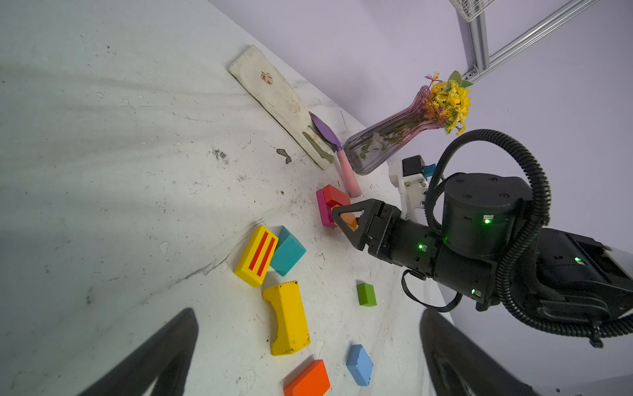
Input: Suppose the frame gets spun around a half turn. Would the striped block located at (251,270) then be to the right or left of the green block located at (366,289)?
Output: right
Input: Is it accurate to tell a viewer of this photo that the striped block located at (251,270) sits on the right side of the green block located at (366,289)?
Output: no
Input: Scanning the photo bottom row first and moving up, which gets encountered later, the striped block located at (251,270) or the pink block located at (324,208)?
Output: the pink block
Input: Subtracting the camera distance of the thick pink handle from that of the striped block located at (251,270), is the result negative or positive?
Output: negative
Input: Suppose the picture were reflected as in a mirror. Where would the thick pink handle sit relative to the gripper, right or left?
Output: left
